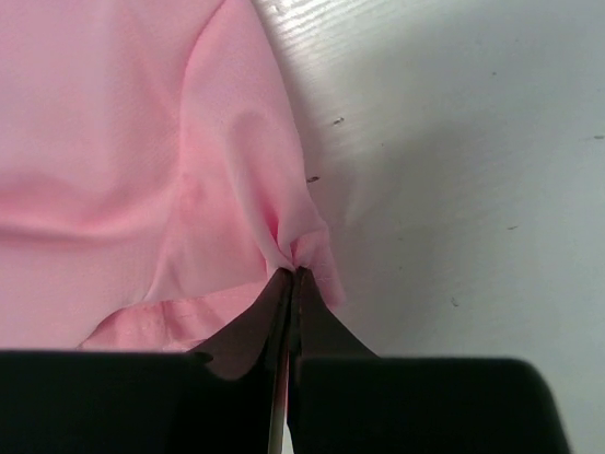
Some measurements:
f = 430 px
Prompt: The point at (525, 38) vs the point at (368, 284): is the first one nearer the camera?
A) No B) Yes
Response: B)

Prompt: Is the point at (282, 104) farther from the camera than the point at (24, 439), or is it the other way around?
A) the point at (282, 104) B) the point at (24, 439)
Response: A)

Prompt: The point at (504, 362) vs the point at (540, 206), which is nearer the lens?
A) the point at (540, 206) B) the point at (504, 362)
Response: B)

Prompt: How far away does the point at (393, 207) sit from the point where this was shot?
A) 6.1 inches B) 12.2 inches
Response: A)

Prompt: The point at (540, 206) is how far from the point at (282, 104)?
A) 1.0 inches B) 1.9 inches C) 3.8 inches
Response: C)

